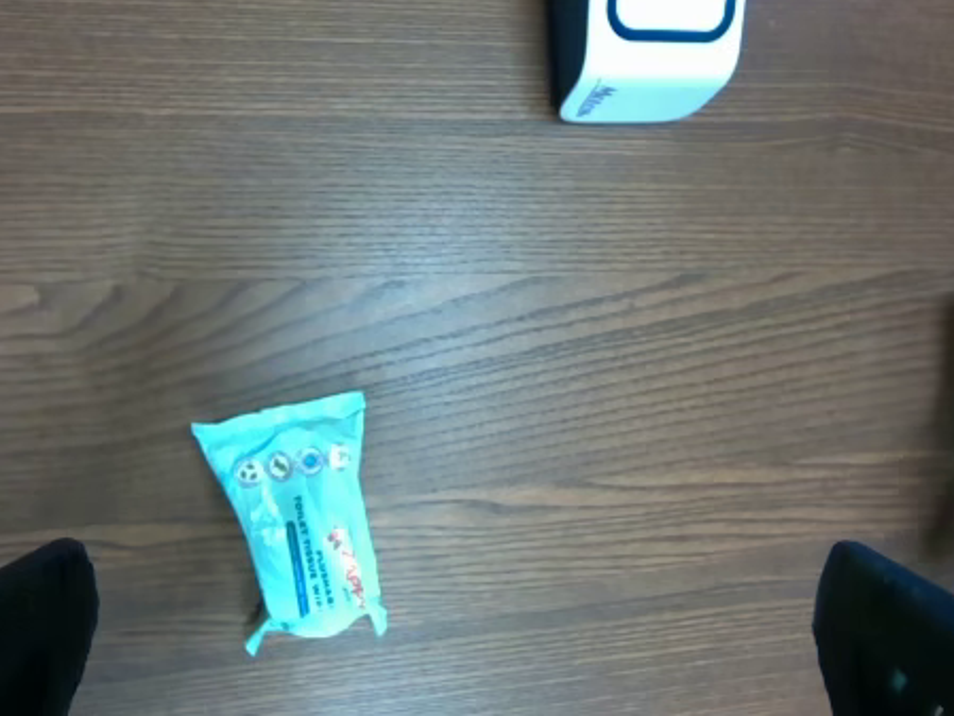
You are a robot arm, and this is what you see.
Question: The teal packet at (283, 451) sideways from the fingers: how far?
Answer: 0.083 metres left

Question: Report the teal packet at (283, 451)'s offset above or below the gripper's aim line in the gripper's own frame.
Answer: 0.135 metres down

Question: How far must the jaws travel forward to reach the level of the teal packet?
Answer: 0.218 metres

